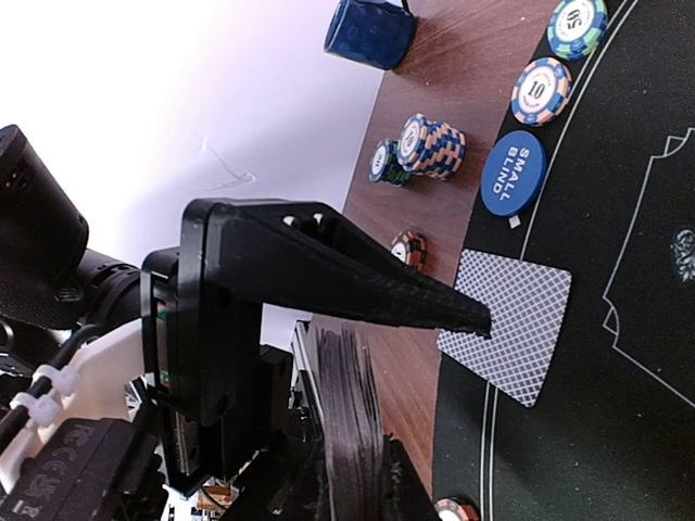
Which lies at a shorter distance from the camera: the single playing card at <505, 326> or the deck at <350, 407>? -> the deck
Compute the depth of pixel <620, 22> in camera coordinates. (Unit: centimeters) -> Around 11.6 cm.
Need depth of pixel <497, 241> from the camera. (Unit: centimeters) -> Around 18.8 cm.
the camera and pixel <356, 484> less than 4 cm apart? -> No.
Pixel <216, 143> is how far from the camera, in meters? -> The depth is 0.485 m.
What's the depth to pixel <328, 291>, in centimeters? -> The camera is 9.2 cm from pixel <328, 291>.
